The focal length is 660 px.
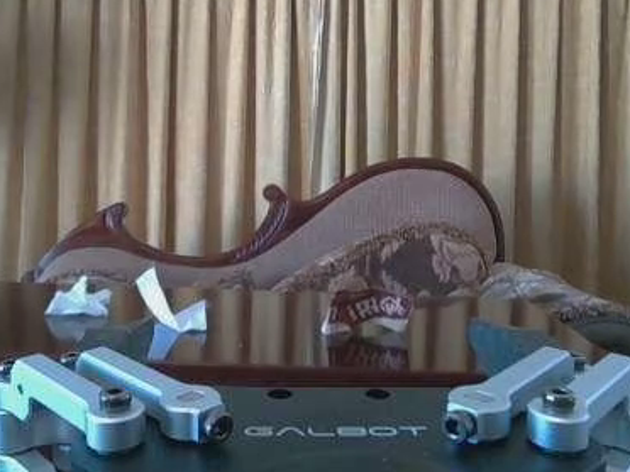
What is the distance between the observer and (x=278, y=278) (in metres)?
2.28

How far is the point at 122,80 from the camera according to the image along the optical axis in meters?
2.85

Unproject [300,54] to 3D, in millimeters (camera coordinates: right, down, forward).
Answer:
(-63, -791, 2837)

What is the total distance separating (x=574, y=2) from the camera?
9.377ft

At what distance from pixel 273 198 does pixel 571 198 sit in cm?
137.1

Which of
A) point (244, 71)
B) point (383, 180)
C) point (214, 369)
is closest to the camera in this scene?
point (214, 369)

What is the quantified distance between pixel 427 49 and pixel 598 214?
3.340 ft

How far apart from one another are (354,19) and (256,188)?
859 millimetres

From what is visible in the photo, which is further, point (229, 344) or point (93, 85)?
point (93, 85)

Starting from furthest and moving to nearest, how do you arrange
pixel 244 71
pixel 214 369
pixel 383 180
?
1. pixel 244 71
2. pixel 383 180
3. pixel 214 369

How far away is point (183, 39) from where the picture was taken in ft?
9.28

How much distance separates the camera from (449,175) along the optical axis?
92.23 inches

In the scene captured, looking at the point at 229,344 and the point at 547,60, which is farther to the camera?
the point at 547,60

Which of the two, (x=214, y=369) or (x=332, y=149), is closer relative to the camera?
(x=214, y=369)

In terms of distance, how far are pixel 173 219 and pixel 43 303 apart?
192.7cm

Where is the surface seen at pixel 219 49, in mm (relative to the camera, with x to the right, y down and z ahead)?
(-421, -822, 2848)

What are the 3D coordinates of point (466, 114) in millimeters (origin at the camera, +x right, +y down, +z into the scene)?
(657, -533, 2886)

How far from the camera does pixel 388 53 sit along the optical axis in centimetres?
287.3

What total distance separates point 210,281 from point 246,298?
1161mm

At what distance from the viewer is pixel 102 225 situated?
236.6 cm

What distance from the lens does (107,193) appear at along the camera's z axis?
289.1cm

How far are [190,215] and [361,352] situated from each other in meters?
2.15

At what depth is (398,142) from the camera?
115.03 inches
